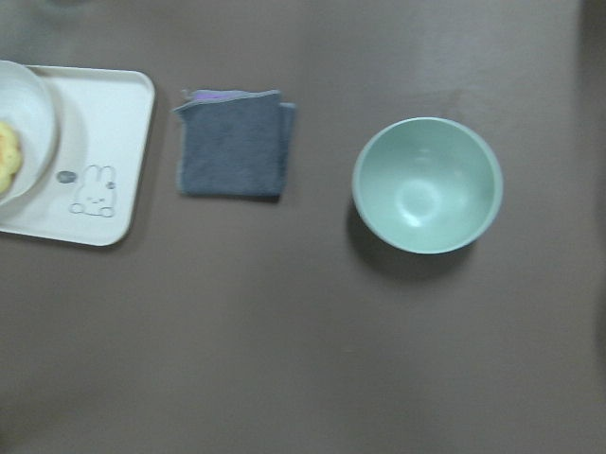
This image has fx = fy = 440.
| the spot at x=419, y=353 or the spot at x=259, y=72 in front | spot at x=419, y=353 |
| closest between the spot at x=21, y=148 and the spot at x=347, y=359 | spot at x=347, y=359 |
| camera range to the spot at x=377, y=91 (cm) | 51 |
